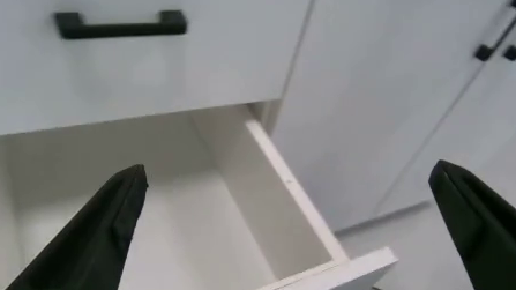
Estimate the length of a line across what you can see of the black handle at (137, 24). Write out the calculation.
Real span: about 10.1 cm
Opposite edges: (57, 26), (186, 23)
Span in the image = sqrt((186 - 57)^2 + (26 - 23)^2) = 129 px
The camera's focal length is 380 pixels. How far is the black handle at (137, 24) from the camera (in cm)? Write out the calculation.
Depth = focal length * real span / span in the image = 380 * 10.1 / 129 = 29.8 cm
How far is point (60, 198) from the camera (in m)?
0.505
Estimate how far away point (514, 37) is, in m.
0.621
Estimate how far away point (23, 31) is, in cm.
28.7
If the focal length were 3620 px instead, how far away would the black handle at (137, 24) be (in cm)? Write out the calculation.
Depth = focal length * real span / span in the image = 3620 * 10.1 / 129 = 283.4 cm
